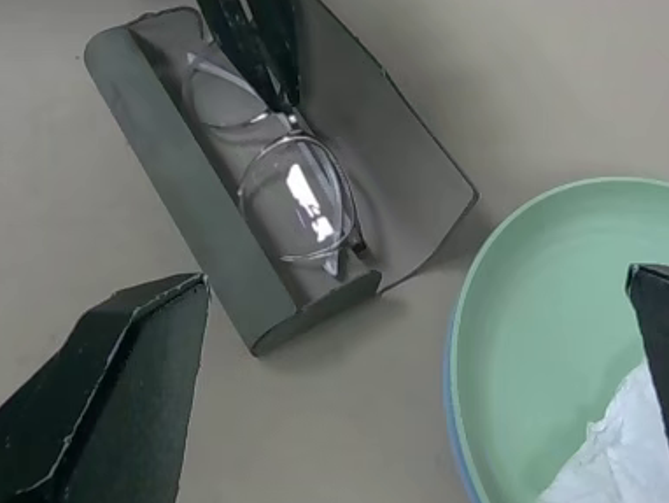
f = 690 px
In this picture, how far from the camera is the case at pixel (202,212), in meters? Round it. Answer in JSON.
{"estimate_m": 0.26}

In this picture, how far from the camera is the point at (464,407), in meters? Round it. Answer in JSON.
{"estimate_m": 0.24}

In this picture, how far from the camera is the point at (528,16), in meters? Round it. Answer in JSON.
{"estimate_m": 0.37}

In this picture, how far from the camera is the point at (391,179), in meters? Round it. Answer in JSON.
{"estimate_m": 0.29}

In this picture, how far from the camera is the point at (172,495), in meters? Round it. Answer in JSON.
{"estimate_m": 0.09}

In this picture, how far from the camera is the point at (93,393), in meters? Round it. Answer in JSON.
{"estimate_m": 0.07}

